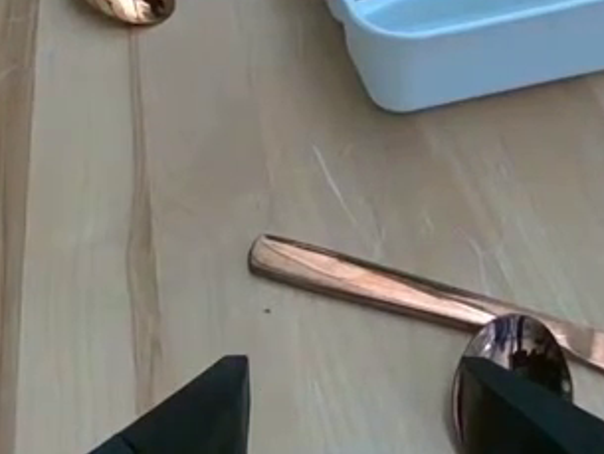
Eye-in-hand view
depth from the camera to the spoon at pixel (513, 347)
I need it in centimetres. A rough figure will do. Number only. 18
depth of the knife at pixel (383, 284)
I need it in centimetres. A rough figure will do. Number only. 22
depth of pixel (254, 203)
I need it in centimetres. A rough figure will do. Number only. 24
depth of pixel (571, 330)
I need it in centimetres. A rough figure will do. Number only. 21
